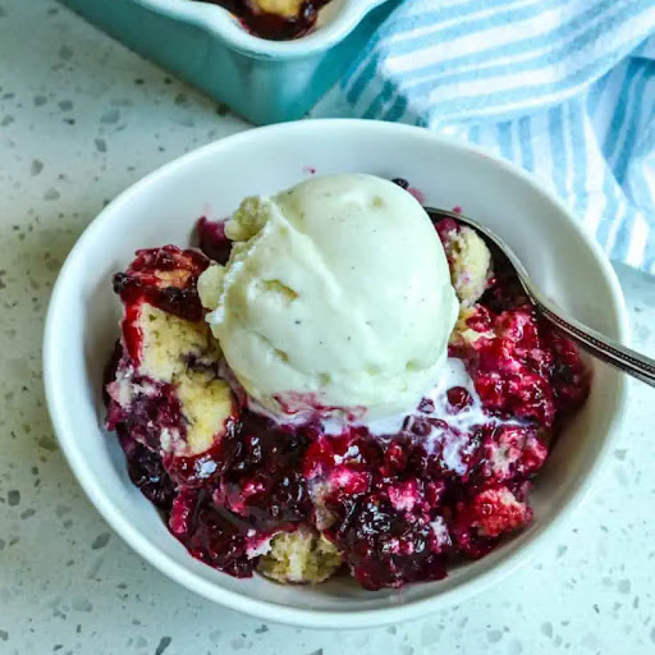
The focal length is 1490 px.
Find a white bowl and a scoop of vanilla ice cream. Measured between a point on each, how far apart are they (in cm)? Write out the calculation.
White bowl: at (274, 172), depth ≈ 41.7 cm
Scoop of vanilla ice cream: at (334, 297), depth ≈ 36.1 cm
Offset across the image ≈ 4.0 cm
Depth offset = 41.7 - 36.1 = 5.6 cm
Distance = √(offset across the image² + depth offset²) = √(4.0² + 5.6²) = 6.9 cm
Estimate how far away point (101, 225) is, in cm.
39.1
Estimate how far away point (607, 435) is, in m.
0.376
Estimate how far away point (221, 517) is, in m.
0.379
